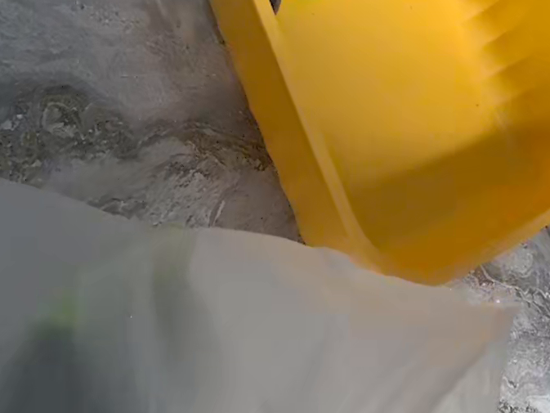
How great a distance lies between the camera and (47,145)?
10.62 inches

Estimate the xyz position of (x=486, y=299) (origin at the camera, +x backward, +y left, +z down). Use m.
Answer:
(-0.378, -0.152, 0.063)

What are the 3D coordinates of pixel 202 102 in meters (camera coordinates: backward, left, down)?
(-0.312, 0.039, -0.052)

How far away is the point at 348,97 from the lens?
0.357 m

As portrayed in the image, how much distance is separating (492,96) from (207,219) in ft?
0.829

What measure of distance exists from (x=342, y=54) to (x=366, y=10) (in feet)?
0.137

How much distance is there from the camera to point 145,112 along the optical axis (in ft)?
0.972

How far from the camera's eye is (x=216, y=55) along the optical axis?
323mm

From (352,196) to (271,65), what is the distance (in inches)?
4.11

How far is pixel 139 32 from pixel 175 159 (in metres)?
0.066

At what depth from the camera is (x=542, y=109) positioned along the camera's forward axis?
0.400 m

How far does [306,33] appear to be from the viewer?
35.2cm

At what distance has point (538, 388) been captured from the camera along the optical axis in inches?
15.06

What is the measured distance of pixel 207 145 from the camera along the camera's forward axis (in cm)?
30.8

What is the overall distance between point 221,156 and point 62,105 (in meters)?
0.082

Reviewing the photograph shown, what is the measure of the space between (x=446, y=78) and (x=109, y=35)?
237mm

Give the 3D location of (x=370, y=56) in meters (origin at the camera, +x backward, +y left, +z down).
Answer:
(-0.374, -0.065, -0.093)

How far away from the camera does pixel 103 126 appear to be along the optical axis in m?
0.284
